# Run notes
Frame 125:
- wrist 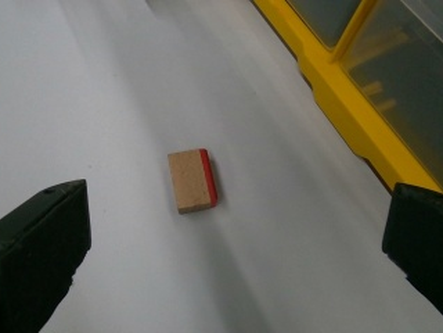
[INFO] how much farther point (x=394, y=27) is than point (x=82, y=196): 3.1 in
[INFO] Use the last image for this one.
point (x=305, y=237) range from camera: 7.3 in
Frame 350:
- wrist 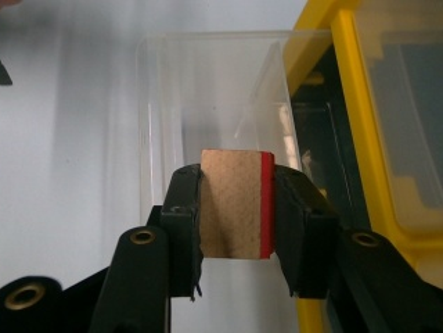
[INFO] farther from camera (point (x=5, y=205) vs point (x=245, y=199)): point (x=5, y=205)
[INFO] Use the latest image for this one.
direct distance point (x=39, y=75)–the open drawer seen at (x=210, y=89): 6.1 in
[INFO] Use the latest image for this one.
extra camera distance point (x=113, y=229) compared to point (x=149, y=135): 3.1 in
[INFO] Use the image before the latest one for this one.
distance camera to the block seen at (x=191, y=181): 7.0 in
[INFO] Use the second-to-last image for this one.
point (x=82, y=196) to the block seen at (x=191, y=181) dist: 3.9 in
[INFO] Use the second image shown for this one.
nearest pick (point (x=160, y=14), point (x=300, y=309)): point (x=300, y=309)
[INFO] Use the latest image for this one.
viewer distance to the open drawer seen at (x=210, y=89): 8.4 in
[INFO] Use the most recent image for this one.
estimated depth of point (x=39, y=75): 9.9 in
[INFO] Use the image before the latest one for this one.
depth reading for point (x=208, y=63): 9.0 in
